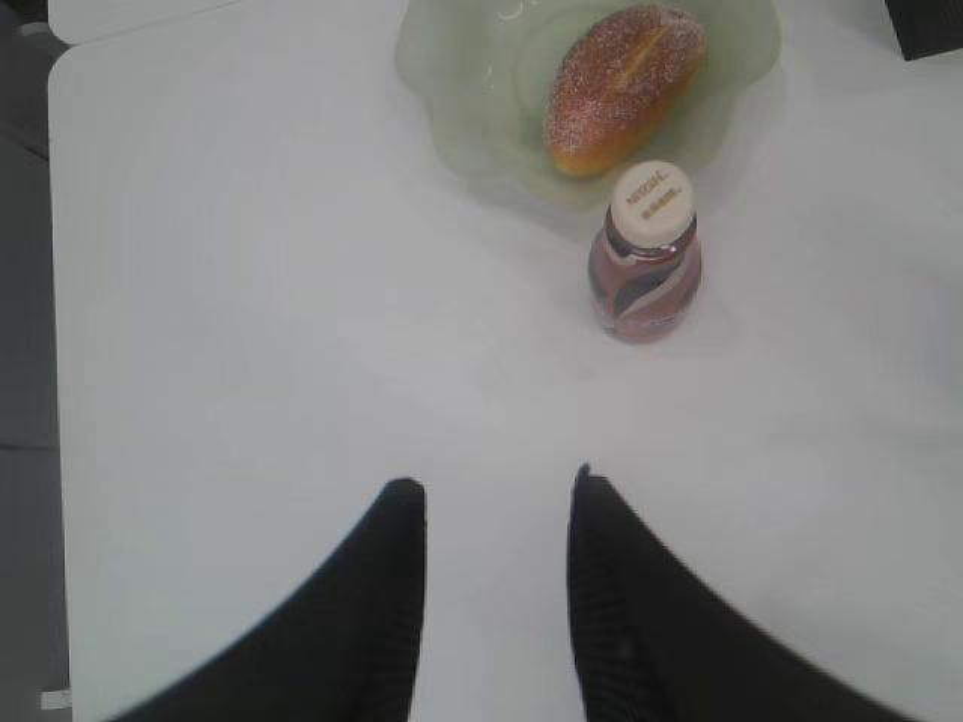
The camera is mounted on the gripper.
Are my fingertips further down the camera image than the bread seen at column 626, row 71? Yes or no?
Yes
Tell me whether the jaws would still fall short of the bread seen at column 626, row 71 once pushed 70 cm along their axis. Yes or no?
No
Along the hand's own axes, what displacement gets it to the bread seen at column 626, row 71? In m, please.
0.075 m right, 0.062 m up, 0.332 m forward
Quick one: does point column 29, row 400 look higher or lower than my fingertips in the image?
Higher
